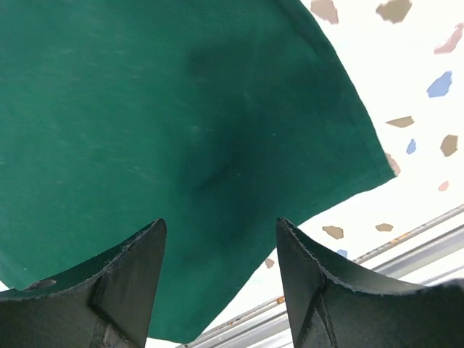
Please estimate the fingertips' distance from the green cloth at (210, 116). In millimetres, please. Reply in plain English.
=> Straight-line range from the fingertips to the green cloth: 62 mm.
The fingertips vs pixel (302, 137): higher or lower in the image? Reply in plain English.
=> The fingertips are lower in the image.
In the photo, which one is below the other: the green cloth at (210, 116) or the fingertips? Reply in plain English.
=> The fingertips appear below the green cloth at (210, 116) in the photo.
